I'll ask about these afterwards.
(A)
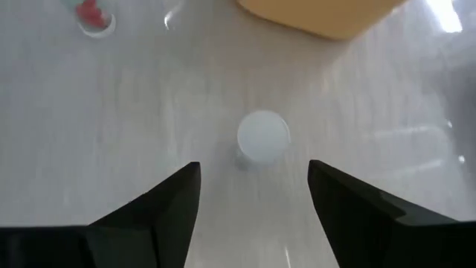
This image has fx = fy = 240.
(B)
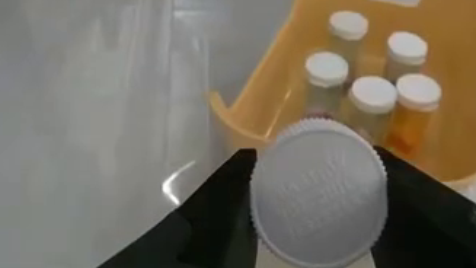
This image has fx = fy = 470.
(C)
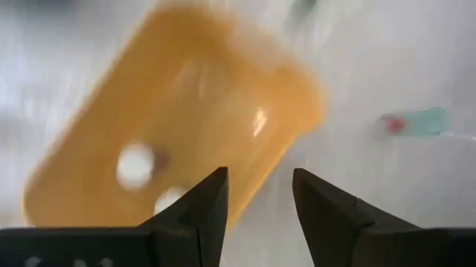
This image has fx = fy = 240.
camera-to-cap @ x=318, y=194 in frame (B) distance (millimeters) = 85
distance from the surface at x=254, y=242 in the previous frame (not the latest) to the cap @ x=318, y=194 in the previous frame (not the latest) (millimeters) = 16
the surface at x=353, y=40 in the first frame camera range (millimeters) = 201
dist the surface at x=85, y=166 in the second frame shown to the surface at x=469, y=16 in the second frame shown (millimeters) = 286
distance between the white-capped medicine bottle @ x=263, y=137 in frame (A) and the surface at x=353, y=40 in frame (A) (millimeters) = 146
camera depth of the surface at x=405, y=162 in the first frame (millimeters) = 178
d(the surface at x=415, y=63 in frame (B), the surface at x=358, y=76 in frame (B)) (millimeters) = 76
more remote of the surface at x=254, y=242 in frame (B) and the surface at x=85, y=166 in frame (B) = surface at x=85, y=166 in frame (B)
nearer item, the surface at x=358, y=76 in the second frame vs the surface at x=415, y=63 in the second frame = surface at x=415, y=63 in the second frame
